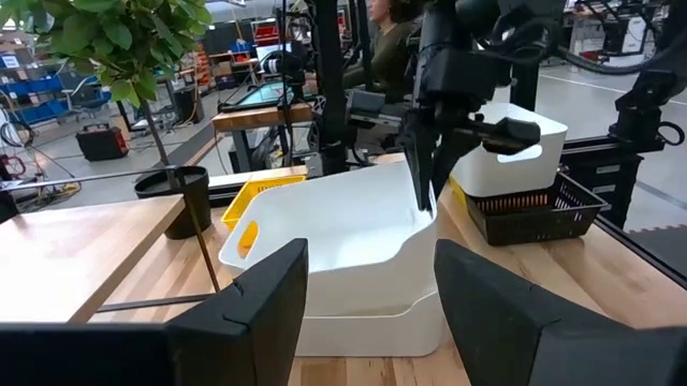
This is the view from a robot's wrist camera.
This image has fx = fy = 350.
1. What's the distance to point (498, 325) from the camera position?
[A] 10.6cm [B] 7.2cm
[B]
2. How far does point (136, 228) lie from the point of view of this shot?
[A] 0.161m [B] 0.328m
[B]
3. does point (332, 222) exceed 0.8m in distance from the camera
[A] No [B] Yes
[A]
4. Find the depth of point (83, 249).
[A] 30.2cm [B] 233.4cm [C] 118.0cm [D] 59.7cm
[A]
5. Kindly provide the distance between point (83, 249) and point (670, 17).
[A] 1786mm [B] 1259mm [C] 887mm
[C]
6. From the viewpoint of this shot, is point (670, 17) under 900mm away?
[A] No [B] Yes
[B]
